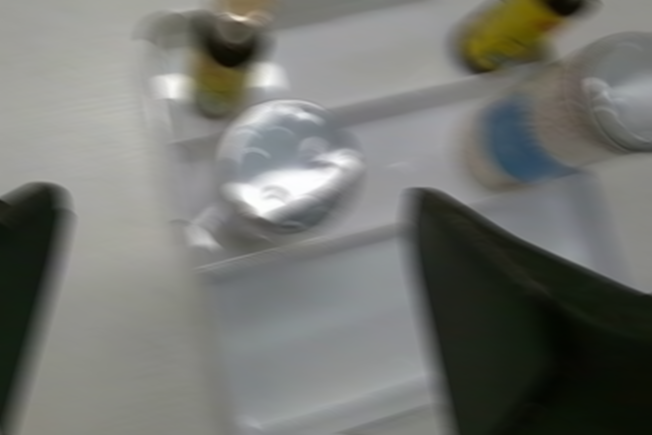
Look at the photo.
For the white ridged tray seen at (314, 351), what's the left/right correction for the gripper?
4.4 cm right
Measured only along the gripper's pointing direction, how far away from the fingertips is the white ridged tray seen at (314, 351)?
6.2 cm
